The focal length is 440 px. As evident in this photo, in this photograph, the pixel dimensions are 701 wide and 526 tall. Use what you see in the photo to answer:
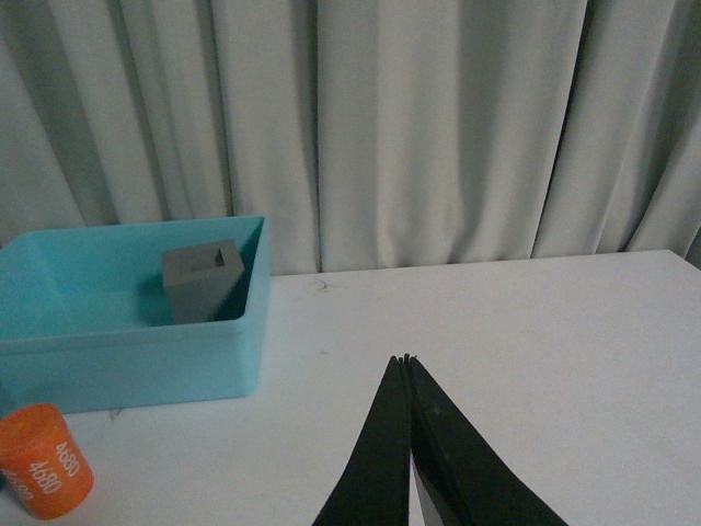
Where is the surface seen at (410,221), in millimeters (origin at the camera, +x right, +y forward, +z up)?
(84, 619, 66)

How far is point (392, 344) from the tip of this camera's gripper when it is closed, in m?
0.417

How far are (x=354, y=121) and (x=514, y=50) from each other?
0.635ft

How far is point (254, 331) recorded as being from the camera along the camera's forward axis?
1.424ft

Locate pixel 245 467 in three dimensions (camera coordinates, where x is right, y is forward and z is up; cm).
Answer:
(-9.1, 37.7, -17.3)

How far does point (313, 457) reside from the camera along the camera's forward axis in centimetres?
38.3

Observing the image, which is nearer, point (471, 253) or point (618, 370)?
point (618, 370)

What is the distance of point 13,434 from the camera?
31.3 centimetres

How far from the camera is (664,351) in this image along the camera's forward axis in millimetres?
488

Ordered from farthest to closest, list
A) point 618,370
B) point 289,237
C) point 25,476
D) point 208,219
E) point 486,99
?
point 289,237
point 208,219
point 486,99
point 618,370
point 25,476

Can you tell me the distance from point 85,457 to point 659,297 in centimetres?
68.6

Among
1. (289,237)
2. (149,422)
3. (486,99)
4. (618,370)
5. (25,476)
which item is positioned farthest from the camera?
(289,237)

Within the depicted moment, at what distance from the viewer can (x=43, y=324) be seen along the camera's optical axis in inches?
21.85

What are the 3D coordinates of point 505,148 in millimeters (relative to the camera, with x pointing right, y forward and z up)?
(194, 547, 151)

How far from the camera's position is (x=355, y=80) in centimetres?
48.1

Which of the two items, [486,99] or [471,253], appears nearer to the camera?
[486,99]

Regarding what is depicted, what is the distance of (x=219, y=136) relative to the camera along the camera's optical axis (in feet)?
1.768

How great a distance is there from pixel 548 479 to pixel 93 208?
24.16 inches

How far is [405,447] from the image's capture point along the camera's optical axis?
7.1cm

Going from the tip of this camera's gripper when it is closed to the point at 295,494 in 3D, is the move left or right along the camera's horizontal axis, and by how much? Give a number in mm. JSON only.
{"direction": "left", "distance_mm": 54}

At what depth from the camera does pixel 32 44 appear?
476 millimetres

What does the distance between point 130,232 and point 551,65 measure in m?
0.552

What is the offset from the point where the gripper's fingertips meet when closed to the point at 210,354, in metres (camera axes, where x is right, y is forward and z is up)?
(-0.138, 0.303, -0.057)

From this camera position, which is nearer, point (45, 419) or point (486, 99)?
point (45, 419)

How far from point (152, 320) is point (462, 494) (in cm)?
56.7

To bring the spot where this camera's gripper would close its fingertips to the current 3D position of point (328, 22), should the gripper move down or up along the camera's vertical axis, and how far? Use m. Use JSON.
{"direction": "up", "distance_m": 0.277}
